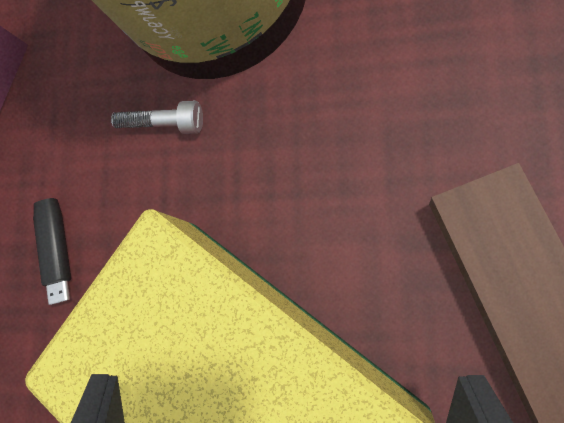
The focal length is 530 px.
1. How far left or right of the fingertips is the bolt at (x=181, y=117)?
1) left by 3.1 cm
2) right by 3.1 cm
1)
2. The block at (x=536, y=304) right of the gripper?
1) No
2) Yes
2)
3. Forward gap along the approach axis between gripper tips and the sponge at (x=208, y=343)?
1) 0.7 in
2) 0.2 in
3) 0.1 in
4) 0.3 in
1)
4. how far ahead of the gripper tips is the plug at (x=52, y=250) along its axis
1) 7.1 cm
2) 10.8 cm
1)
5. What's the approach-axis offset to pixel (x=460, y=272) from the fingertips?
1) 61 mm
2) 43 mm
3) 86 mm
2)
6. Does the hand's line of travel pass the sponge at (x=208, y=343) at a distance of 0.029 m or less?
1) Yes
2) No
1)
